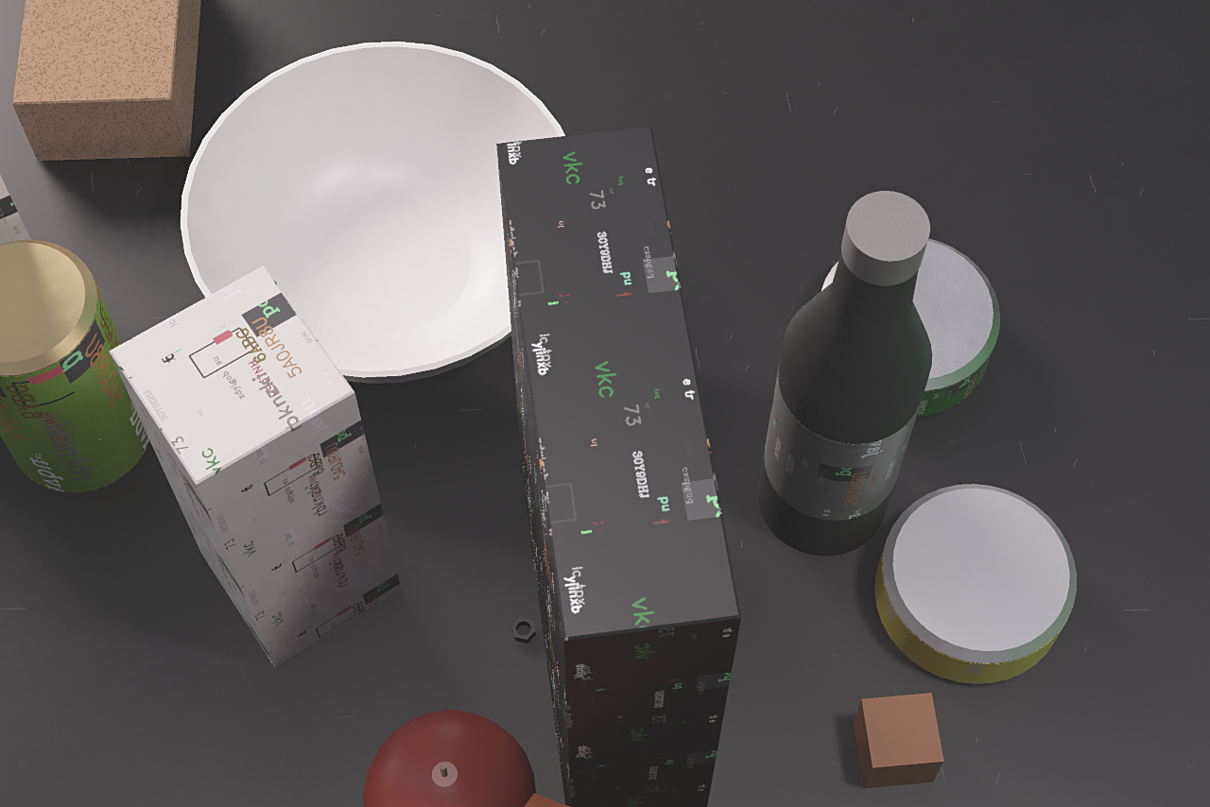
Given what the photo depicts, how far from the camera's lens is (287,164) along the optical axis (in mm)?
959

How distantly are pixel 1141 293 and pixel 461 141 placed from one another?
0.344 m

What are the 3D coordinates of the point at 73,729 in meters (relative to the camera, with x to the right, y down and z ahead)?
(-0.232, 0.143, 0.847)

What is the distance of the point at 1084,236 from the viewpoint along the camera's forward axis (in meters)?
0.968

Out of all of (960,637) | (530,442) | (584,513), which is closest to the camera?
(584,513)

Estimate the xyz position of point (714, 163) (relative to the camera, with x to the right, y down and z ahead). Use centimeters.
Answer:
(5.6, -12.3, 98.7)

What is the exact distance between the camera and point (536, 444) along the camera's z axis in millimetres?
619

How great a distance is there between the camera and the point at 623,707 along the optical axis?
642 mm

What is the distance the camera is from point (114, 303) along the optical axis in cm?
94.8

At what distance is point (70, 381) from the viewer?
815mm

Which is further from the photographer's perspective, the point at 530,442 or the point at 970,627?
the point at 970,627

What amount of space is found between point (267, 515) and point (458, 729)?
121 millimetres

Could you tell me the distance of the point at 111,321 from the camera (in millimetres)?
839

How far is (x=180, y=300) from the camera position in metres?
0.948

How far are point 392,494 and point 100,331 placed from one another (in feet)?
0.520

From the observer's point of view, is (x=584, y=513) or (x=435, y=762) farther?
(x=435, y=762)

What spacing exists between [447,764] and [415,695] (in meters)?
0.086
